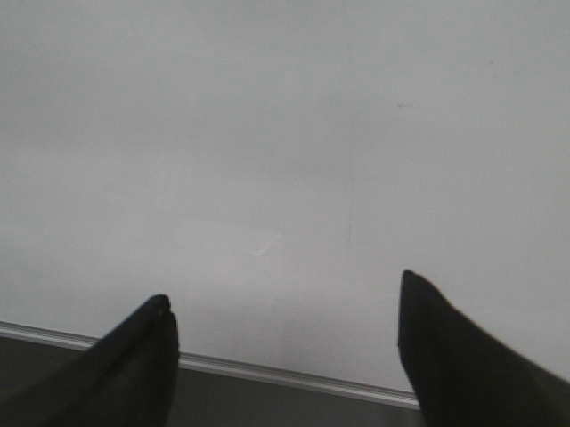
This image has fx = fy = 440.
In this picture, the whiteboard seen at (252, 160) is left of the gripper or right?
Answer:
Left.
